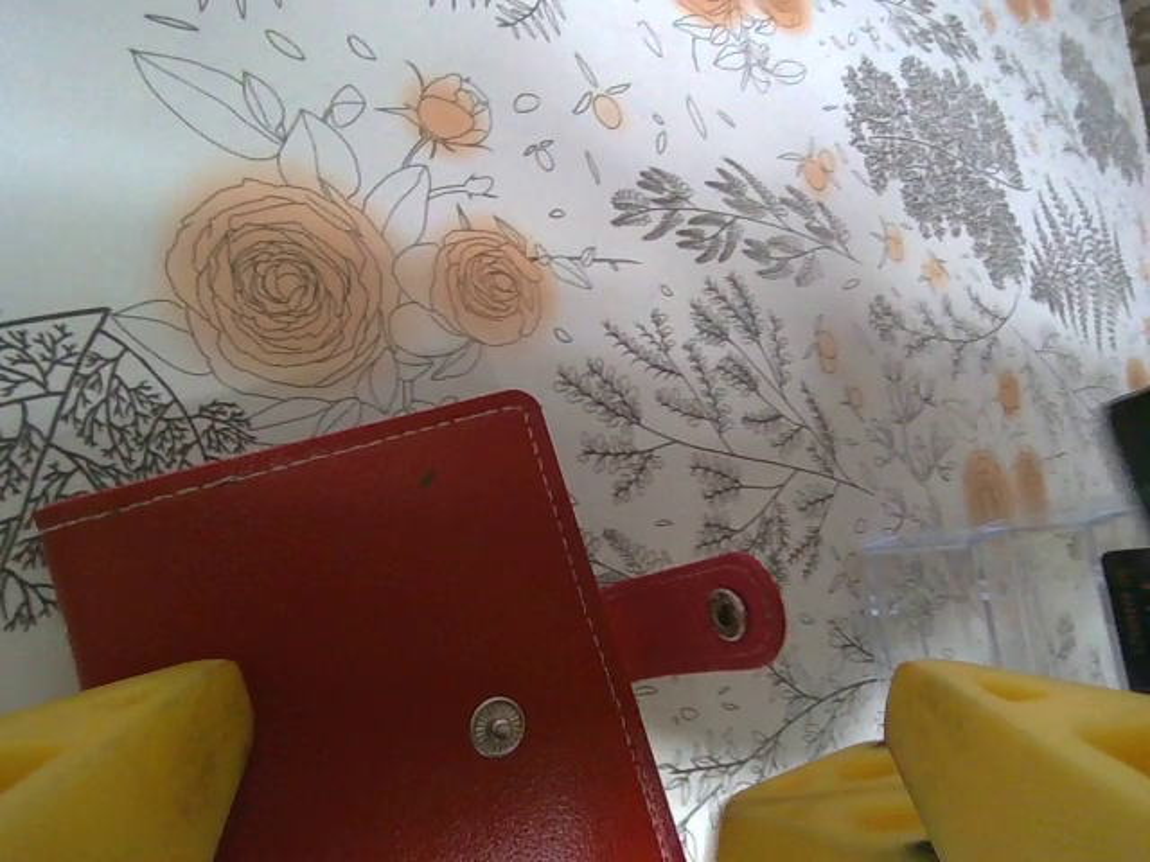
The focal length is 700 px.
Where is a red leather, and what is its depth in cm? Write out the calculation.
Location: (665, 633)
Edge pixels: (683, 565), (710, 670)
Span in the image = √((710 − 683)² + (670 − 565)²) = 108 px
Actual span ≈ 2.0 cm
Distance = focal length × actual span ÷ span in the image = 700 × 2.0 ÷ 108 = 13.0 cm
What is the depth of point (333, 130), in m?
0.135
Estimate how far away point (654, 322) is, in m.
0.179
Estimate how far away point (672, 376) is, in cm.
17.9
